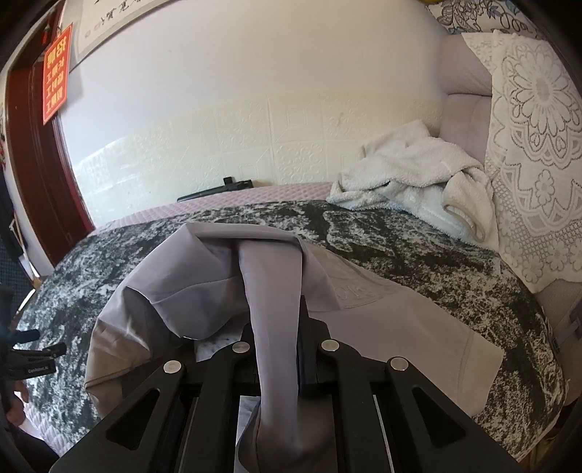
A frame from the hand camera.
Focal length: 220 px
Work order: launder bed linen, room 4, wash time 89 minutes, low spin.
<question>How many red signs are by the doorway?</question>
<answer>Just one.</answer>
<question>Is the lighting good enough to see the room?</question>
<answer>Yes, the room is lit well enough to see clearly, though the gripper itself is quite dark.</answer>
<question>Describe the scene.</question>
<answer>A dark gripper is over a bed with a dark, mottled cover, and a grey cloth is bunched up and partly spread out in front of it. A fluffy white blanket lies in a heap farther back, near a lace-covered piece of furniture on the right. A pale wall is behind the bed, with a dark red door frame on the left.</answer>
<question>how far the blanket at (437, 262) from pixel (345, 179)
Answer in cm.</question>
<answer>It's about 29.2 cm.</answer>
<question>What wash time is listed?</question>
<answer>89 minutes</answer>
